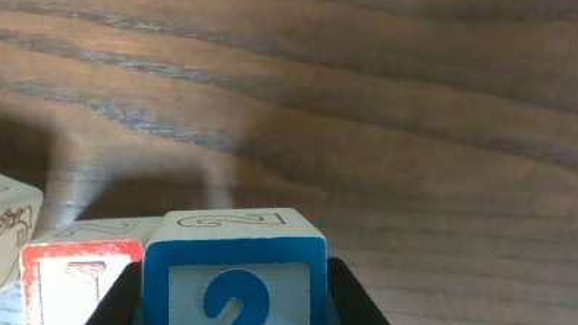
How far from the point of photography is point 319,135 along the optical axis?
0.452 feet

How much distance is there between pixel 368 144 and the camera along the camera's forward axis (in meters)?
0.138

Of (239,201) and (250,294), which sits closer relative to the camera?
(250,294)

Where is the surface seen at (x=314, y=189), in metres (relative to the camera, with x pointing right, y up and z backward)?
(0.007, -0.007, -0.138)

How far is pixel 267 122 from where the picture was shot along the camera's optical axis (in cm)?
13.7

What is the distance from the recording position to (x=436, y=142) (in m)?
0.139

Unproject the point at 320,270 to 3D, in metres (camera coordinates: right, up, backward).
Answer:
(0.005, -0.017, -0.079)

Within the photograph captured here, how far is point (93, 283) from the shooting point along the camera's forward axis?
10.7 centimetres

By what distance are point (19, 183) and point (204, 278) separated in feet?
0.284

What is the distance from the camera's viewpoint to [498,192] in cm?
14.1

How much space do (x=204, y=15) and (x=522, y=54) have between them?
0.295ft

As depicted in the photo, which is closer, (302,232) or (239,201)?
(302,232)

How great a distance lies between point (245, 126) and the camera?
0.137 m

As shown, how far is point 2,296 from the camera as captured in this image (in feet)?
0.447

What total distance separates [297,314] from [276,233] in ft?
0.042

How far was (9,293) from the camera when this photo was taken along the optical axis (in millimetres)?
136

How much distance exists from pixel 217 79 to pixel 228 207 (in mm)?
37

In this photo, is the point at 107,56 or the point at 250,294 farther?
the point at 107,56

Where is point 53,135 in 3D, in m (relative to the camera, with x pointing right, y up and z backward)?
(-0.070, 0.008, -0.134)

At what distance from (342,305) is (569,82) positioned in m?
0.105
